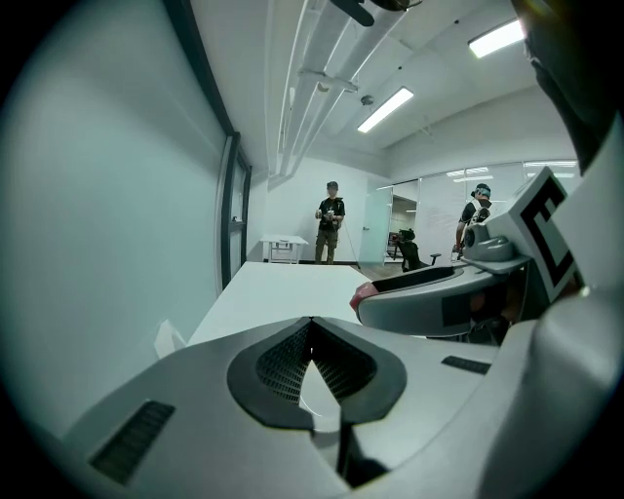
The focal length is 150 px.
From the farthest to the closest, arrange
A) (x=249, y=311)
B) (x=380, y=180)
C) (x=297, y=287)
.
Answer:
(x=380, y=180) > (x=297, y=287) > (x=249, y=311)

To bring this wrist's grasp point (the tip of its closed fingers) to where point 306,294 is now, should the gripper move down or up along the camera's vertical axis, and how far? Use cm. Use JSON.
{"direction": "down", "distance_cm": 10.4}

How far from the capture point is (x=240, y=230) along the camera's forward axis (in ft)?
6.689

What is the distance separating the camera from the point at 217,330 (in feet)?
0.832

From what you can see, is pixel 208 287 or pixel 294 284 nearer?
pixel 294 284

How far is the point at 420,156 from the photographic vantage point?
2.599m

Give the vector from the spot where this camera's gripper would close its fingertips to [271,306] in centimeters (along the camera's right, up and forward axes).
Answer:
(-12.2, -10.9, 27.9)

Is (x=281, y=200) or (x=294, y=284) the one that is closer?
(x=294, y=284)

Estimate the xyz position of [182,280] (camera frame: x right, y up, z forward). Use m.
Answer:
(-0.746, -0.182, 0.682)

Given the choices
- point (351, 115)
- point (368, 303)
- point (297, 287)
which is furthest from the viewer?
point (351, 115)

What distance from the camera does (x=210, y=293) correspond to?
1068mm

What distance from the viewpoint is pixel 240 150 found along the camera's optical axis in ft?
4.164

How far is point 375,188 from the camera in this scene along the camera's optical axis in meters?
3.575

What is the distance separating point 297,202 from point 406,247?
91.42 inches

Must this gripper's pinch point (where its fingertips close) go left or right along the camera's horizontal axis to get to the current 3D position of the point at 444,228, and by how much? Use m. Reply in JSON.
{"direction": "right", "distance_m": 2.633}

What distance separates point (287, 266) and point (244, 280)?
271mm

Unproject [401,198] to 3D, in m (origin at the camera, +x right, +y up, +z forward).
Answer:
(2.441, 1.387, 3.600)

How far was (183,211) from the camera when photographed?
654 millimetres

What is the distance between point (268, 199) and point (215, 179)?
2036mm

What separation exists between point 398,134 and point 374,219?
2.206m

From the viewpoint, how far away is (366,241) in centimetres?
377.4

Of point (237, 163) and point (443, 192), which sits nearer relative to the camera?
point (237, 163)

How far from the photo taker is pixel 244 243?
7.005 feet

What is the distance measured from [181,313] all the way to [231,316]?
67.8 cm

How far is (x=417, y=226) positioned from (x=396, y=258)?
6.236 feet

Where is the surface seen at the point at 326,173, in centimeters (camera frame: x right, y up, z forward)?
(31.5, 172.0, 317.8)

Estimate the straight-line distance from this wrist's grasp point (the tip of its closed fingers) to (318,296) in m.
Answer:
0.386
